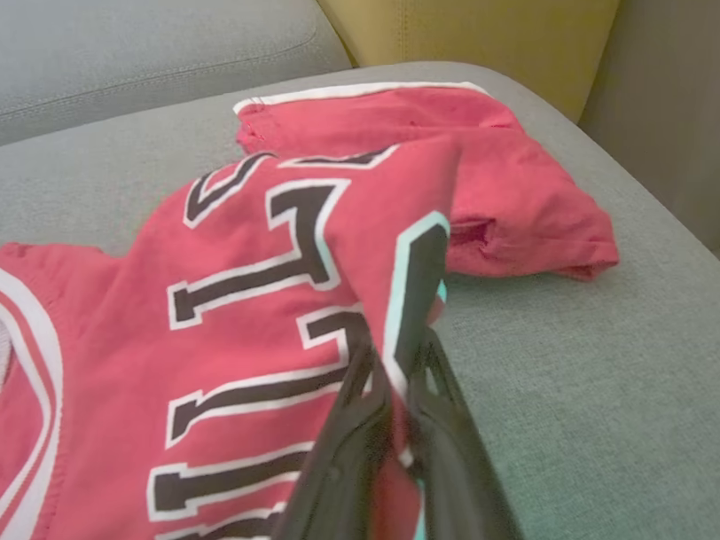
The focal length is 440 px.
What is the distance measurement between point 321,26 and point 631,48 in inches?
15.39

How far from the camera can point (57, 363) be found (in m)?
0.173

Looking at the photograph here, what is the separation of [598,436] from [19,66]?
0.610m

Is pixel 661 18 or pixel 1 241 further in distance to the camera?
pixel 661 18

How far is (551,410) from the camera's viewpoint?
0.172 meters

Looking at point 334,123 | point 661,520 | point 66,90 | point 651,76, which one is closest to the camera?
point 661,520

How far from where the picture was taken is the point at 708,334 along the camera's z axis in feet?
0.621

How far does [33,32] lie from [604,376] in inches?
25.40

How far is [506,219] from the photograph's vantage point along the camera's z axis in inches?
7.48

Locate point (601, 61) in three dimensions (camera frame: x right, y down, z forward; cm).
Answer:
(33.1, -28.6, 59.1)

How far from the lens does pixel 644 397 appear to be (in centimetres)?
17.2

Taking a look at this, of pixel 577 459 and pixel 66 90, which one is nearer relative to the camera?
pixel 577 459

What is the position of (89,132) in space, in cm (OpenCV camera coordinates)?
(-19.8, -10.0, 34.1)

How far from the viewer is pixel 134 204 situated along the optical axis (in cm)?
26.7

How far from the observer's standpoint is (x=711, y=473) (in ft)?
0.490

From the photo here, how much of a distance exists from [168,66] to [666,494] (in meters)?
0.549

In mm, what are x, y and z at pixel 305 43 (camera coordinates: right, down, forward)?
(-61, -257, 523)

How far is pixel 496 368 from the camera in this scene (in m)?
0.187

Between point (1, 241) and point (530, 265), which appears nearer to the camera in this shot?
point (530, 265)

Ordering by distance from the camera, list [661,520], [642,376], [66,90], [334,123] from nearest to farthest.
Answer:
[661,520] → [642,376] → [334,123] → [66,90]

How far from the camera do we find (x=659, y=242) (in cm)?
22.9

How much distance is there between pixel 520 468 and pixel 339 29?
0.597 m

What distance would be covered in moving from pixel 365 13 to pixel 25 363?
0.489m
